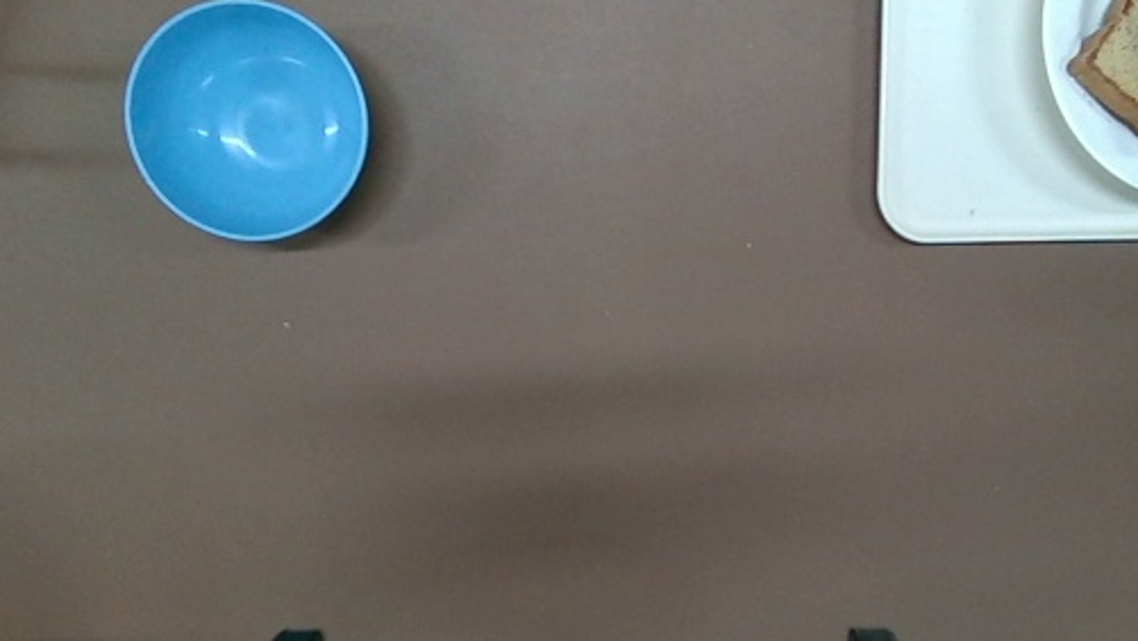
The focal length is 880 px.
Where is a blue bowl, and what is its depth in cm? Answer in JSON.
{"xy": [246, 101], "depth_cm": 52.7}
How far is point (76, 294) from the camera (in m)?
0.551
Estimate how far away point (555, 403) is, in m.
0.577
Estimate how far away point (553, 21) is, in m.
0.544
